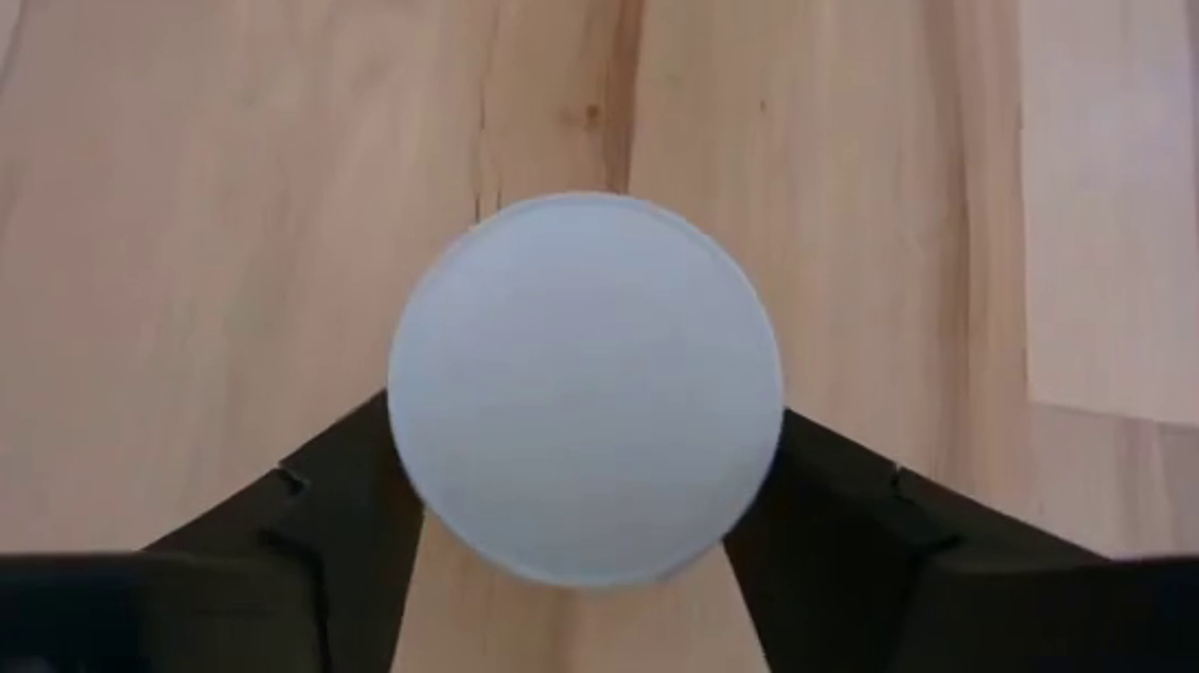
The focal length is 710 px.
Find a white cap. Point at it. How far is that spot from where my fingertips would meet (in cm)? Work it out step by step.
Where the fingertips would meet: at (576, 403), depth ~ 10.9 cm
White cap: at (586, 380), depth ~ 7.9 cm
Ahead = object depth - fingertip depth = 7.9 - 10.9 = -3.0 cm
Right of the fingertips ~ -0.2 cm
Down from the fingertips ~ -0.8 cm
Total distance = sqrt(ahead**2 + right**2 + down**2) = sqrt((-3.0)**2 + (-0.2)**2 + (-0.8)**2) = 3.1 cm
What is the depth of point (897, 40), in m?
0.175
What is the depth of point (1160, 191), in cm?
17.0
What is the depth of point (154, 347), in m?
0.147
